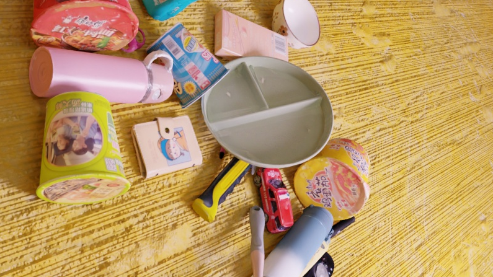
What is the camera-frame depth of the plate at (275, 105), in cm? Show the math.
Edges: (201, 110), (332, 110)
Actual size across the view ≈ 22.4 cm
Size in the image = 332 − 201 = 131 px
Focal length ≈ 570 px
Distance from the camera = focal length × actual size ÷ size in the image = 570 × 22.4 ÷ 131 = 97.5 cm
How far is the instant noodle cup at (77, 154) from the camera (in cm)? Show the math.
Edges: (83, 91), (83, 204)
Actual size across the view ≈ 14.3 cm
Size in the image = 204 − 91 = 113 px
Distance from the camera = focal length × actual size ÷ size in the image = 570 × 14.3 ÷ 113 = 72.1 cm
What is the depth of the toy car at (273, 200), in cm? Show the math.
Edges: (266, 168), (283, 231)
Actual size across the view ≈ 11.6 cm
Size in the image = √((283 − 266)² + (231 − 168)²) = 65 px
Distance from the camera = focal length × actual size ÷ size in the image = 570 × 11.6 ÷ 65 = 101.7 cm
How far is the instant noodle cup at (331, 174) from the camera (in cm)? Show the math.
Edges: (335, 138), (335, 220)
Actual size across the view ≈ 15.8 cm
Size in the image = 220 − 138 = 82 px
Distance from the camera = focal length × actual size ÷ size in the image = 570 × 15.8 ÷ 82 = 109.8 cm
